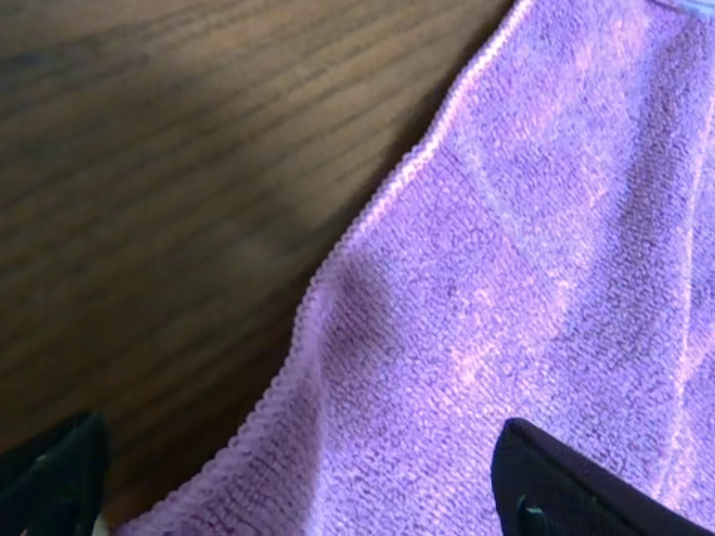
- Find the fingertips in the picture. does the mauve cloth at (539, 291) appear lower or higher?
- Higher.
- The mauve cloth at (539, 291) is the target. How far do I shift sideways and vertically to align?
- 0.072 m right and 0.004 m up.
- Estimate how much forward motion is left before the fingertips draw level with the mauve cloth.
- Approx. 0.054 m.
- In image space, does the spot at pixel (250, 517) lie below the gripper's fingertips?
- Yes.
